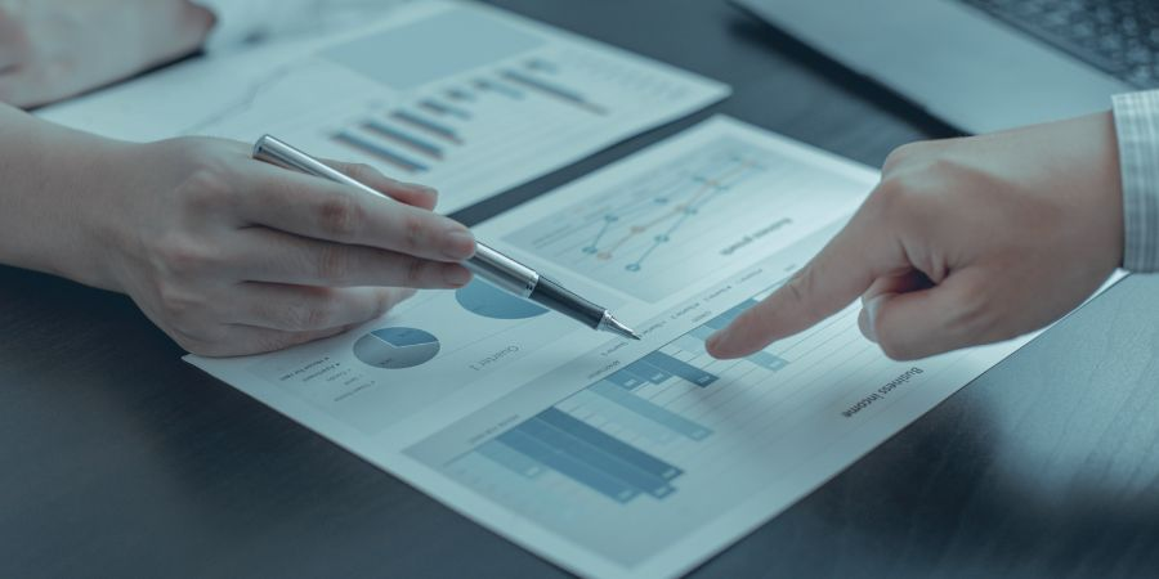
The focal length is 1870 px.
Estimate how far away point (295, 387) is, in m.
0.577
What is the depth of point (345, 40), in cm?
82.6
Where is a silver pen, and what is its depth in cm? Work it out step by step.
Position in the image: (478, 263)
Opposite edges: (258, 139), (636, 336)
Span in the image = √((636 − 258)² + (336 − 139)²) = 426 px
True span ≈ 13.3 cm
Depth = focal length × true span / span in the image = 1870 × 13.3 / 426 = 58.4 cm
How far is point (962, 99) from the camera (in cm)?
73.2
